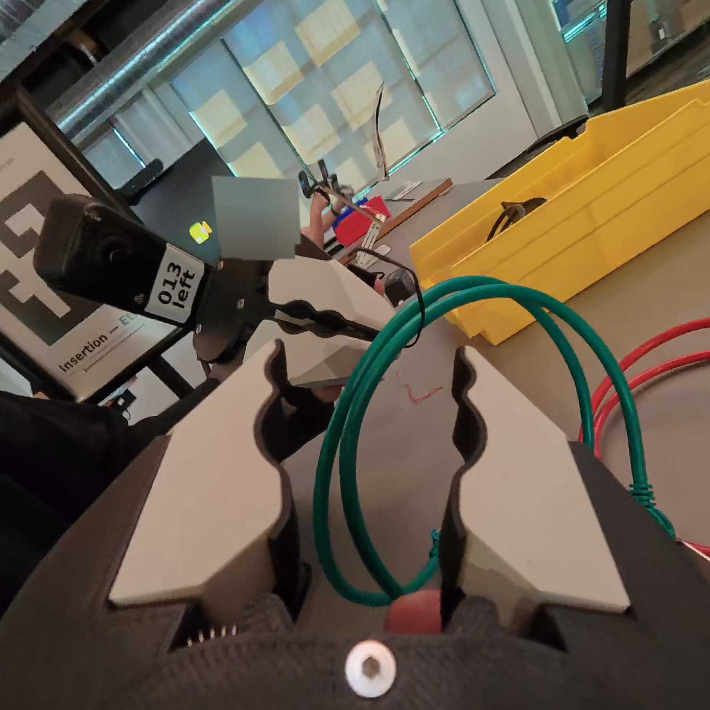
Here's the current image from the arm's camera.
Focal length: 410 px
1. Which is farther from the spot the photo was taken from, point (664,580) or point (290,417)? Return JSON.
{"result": "point (290,417)"}
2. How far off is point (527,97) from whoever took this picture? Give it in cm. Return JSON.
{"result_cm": 474.5}
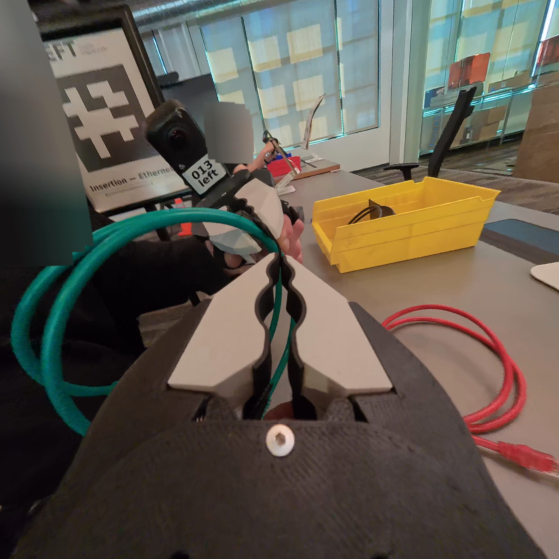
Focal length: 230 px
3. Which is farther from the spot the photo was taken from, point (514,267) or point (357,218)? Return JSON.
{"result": "point (357,218)"}
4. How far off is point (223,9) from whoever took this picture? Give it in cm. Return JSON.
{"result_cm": 353.5}
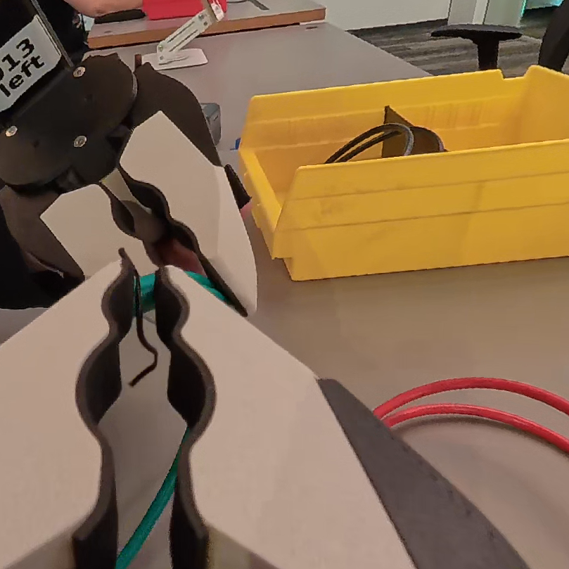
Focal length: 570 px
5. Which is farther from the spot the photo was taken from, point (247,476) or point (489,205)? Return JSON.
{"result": "point (489,205)"}
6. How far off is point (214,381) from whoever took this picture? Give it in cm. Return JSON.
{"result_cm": 9.3}
